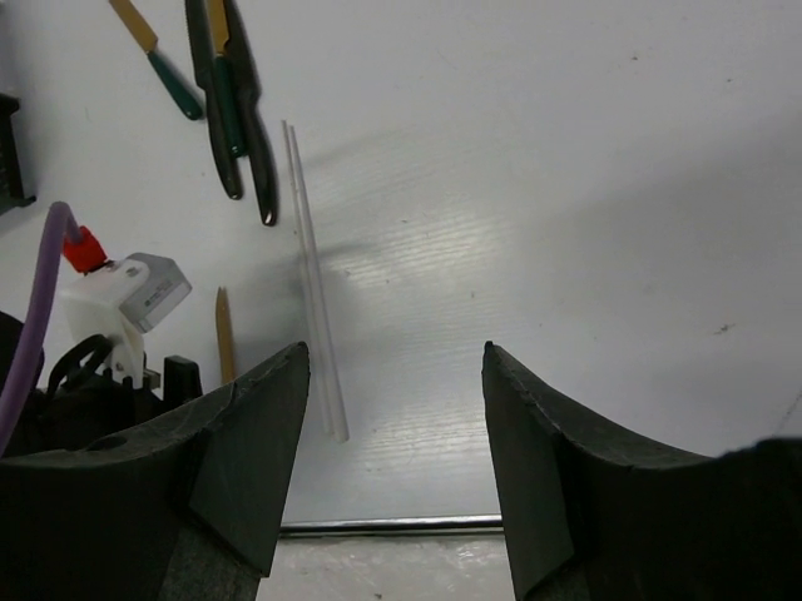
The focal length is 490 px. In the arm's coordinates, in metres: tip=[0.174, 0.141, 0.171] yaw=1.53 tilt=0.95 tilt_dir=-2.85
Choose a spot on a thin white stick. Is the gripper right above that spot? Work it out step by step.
Thin white stick: at (315, 277)
Going straight down, the gripper lands at: (516, 329)
Error right in the image ≈ -0.143 m
Error up in the image ≈ 0.033 m
Image right, in the arm's axes = (cos(yaw), sin(yaw)) = (cos(1.53), sin(1.53)) = (0.041, 0.999)
Image up, in the arm's axes = (-sin(yaw), cos(yaw)) = (-0.999, 0.041)
Move = error right × image right + error up × image up = -0.143 × (0.041, 0.999) + 0.033 × (-0.999, 0.041) = (-0.039, -0.142) m
Goal = tip + move = (0.174, 0.141) + (-0.039, -0.142) = (0.135, -0.001) m
Distance to move = √((-0.039)² + (-0.142)²) = 0.147 m
Lined up (within 0.02 m)? 0.147 ≥ 0.02, so no
